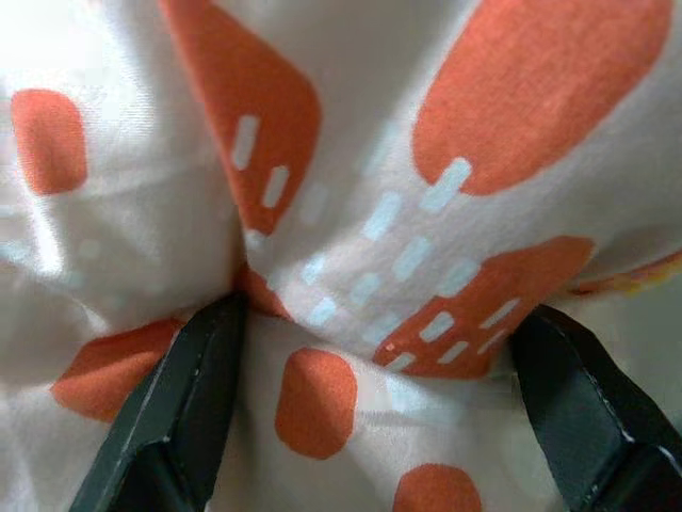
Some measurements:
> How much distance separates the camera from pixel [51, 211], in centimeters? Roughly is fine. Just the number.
7
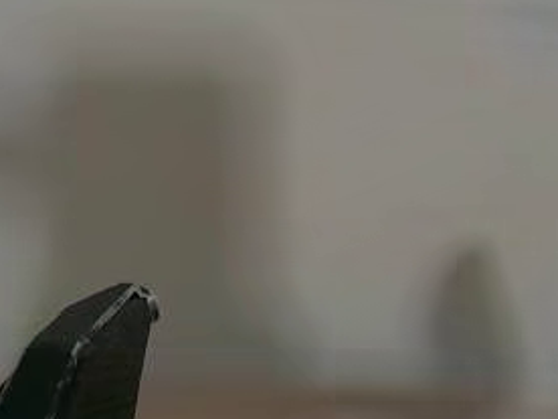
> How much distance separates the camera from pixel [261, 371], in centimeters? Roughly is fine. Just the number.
18
